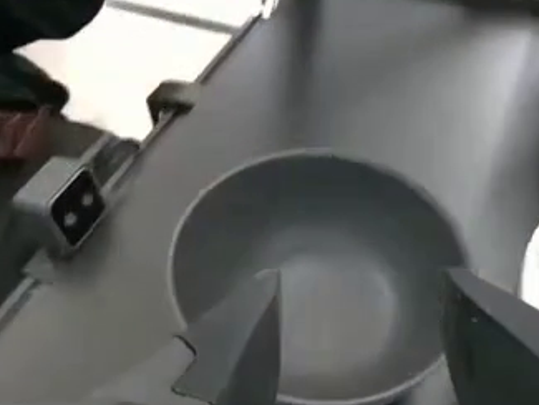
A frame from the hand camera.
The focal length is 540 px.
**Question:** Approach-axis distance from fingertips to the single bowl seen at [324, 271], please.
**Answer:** 19.4 cm or so.

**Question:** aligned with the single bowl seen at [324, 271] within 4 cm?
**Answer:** no

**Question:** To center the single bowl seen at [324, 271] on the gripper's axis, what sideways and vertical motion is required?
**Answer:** The gripper should go 0.3 cm left and 9.9 cm down.

